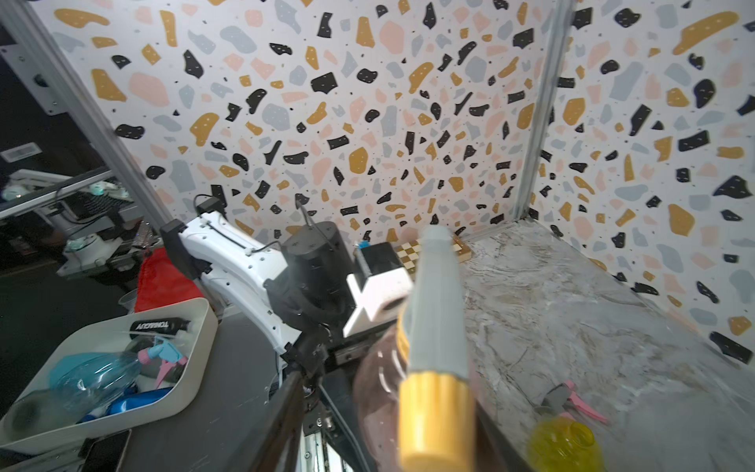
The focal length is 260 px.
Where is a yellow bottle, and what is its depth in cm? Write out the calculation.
Location: (562, 448)
Endpoints: (528, 444), (597, 444)
Size in the image = 597 − 528 = 69 px
True size ≈ 9.6 cm
Depth = focal length × true size / size in the image = 260 × 9.6 / 69 = 36.2 cm
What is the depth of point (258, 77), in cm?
54.9
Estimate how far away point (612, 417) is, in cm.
45.8
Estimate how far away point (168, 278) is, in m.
0.74
